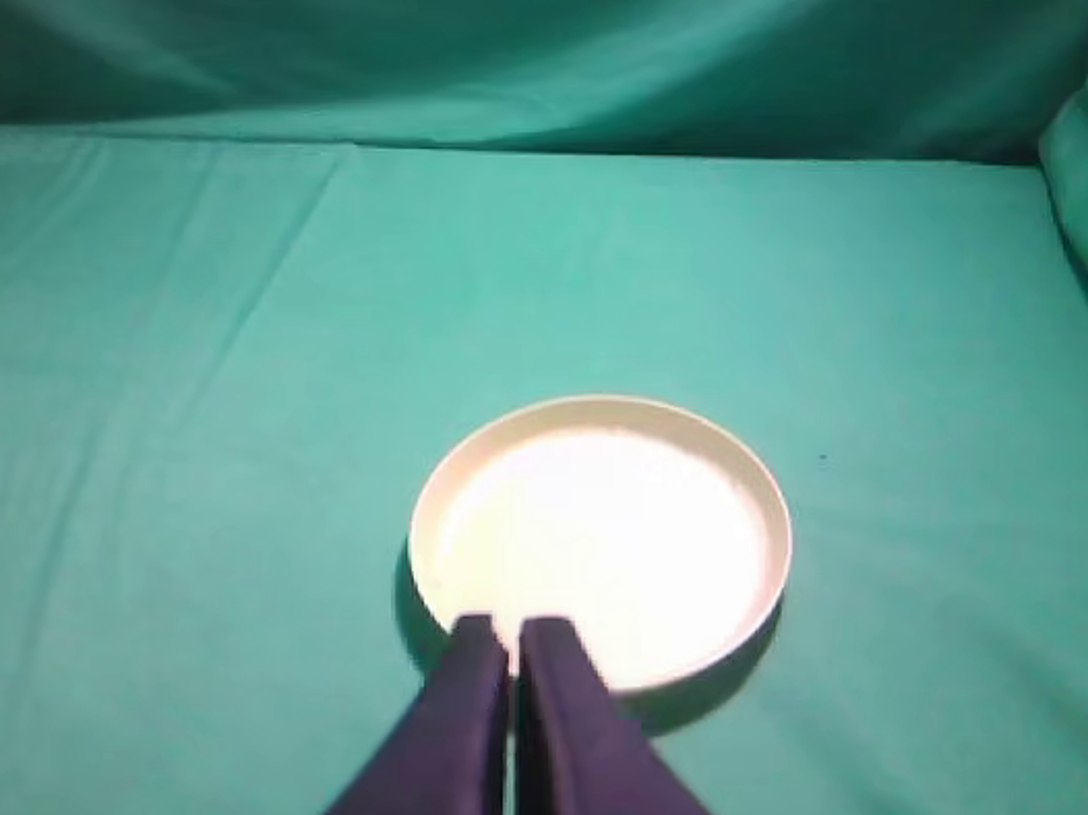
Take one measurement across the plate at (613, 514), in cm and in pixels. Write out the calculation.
Physical span ≈ 18.4 cm
Opposite edges: (420, 495), (782, 581)
Apparent span = √((782 - 420)² + (581 - 495)²) = 372 px
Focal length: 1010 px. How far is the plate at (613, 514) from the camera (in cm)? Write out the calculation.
Distance = focal length × physical span / apparent span = 1010 × 18.4 / 372 = 50.0 cm
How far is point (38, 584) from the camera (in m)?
0.53
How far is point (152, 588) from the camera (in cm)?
52.0
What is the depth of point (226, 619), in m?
0.50
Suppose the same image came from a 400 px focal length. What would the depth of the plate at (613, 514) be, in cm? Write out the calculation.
Distance = focal length × physical span / apparent span = 400 × 18.4 / 372 = 19.8 cm
